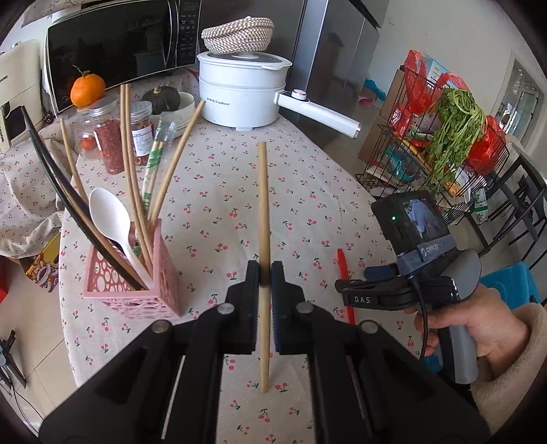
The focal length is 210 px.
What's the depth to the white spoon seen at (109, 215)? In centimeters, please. Approx. 15.1 centimeters
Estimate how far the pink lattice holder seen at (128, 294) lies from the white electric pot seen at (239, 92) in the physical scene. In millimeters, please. Approx. 428 millimeters
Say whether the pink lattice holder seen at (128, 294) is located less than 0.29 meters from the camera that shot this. Yes
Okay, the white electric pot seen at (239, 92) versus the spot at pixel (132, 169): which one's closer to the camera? The spot at pixel (132, 169)
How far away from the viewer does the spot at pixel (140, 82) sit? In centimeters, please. Approx. 45.3 centimeters
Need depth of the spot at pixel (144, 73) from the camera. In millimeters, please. Approx. 418 millimeters
